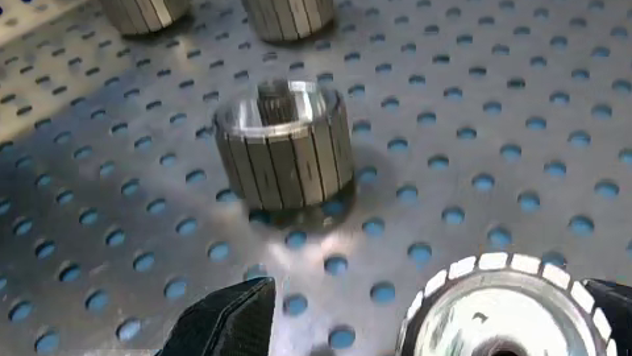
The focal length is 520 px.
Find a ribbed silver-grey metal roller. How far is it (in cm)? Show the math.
Location: (282, 137)
Edge pixels: (220, 153), (348, 135)
Apparent span = sqrt((348 - 220)^2 + (153 - 135)^2) = 129 px
Actual span ≈ 3.5 cm
Depth = focal length * actual span / apparent span = 520 * 3.5 / 129 = 14.1 cm
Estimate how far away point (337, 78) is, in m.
0.19
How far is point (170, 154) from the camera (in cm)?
17.9
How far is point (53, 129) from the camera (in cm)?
19.8
